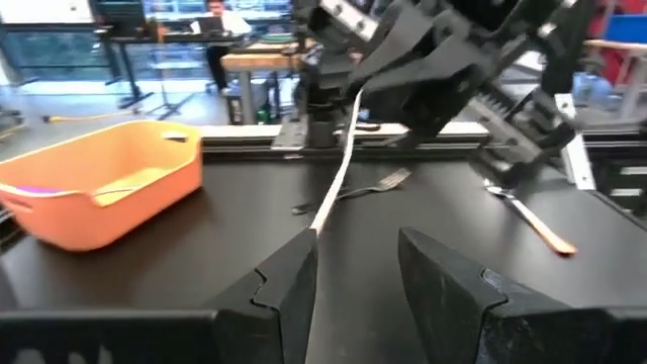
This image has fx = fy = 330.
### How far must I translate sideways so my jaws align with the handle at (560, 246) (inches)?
9.1 inches right, more or less.

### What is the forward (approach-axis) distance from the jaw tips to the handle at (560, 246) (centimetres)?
19.8 centimetres or so.

